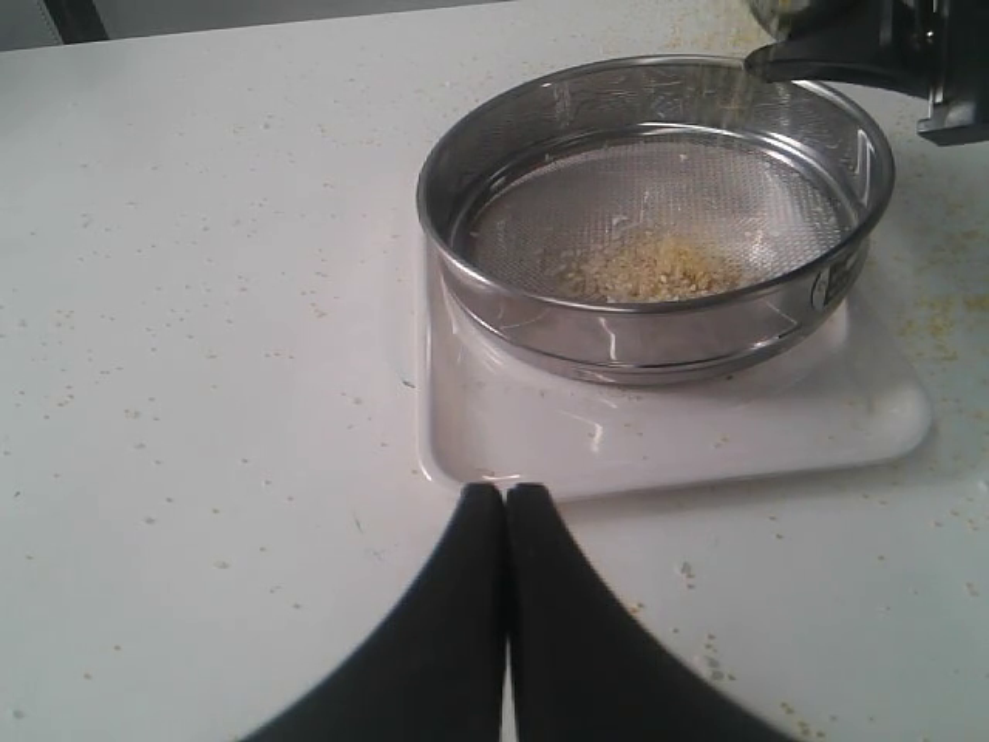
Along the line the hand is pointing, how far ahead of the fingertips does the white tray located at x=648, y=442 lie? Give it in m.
Around 0.163 m
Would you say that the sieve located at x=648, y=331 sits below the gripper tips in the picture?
No
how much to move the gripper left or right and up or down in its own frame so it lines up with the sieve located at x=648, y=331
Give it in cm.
5.6 cm right and 2.5 cm down
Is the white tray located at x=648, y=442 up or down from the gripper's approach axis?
Down
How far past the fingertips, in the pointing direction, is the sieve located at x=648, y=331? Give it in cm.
Around 16.2 cm
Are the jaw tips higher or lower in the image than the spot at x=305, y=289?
Lower
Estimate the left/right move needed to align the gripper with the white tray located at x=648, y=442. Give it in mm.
59 mm right
